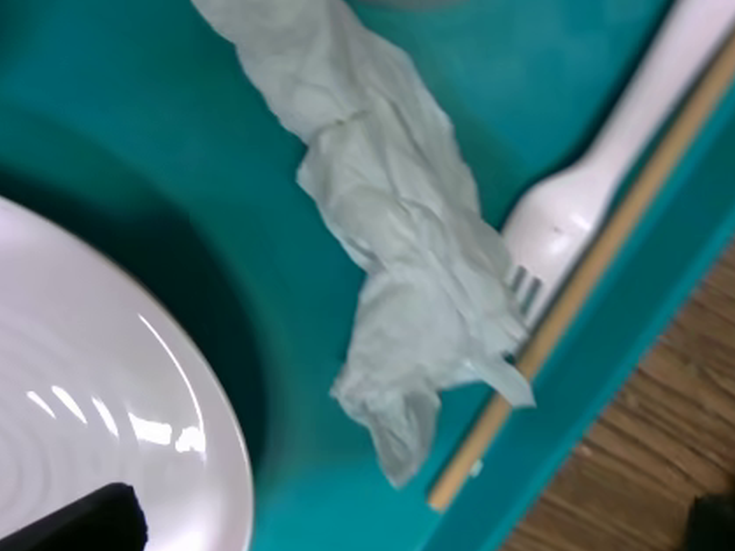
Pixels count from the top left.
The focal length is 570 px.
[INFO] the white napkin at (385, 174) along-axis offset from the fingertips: 6.4 centimeters.
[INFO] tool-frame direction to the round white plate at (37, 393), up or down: Down.
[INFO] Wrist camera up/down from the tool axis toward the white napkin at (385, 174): Up.
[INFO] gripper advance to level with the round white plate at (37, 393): 6.7 centimeters.
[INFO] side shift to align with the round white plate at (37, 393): 11.0 centimeters to the left.
